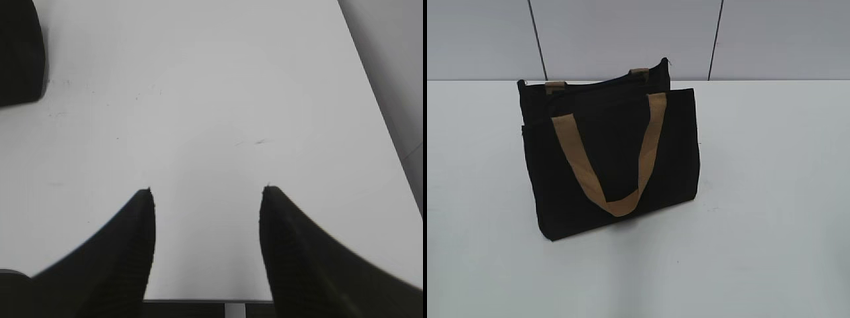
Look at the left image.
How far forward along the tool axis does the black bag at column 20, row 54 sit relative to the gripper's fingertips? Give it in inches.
11.6in forward.
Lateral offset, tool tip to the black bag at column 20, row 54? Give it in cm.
21.3cm left, roughly.
